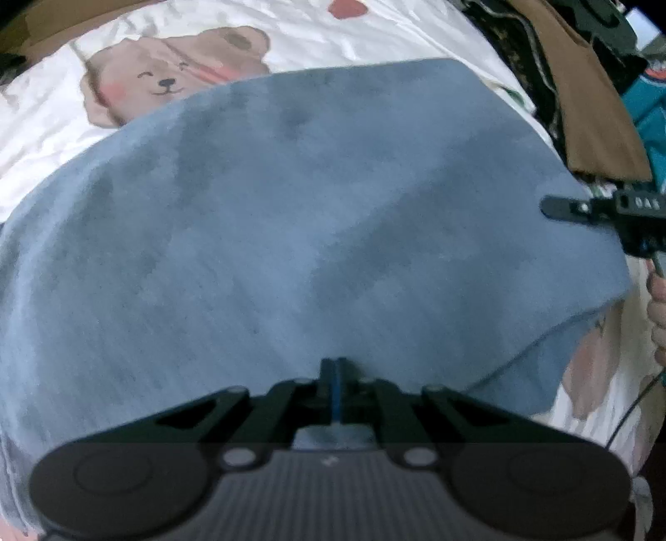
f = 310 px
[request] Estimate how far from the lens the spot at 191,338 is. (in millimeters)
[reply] Somewhere near 144 millimeters.
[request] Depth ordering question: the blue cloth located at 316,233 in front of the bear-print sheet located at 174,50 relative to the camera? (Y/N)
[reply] Y
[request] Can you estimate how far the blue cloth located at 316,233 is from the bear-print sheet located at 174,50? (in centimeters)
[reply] Looks like 25.8 centimeters.
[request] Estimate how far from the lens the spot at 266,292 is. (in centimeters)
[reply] The depth is 15.4 centimeters.
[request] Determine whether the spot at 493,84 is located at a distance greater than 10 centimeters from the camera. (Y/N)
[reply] Y
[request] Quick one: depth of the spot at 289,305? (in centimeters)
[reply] 15.5 centimeters or so.
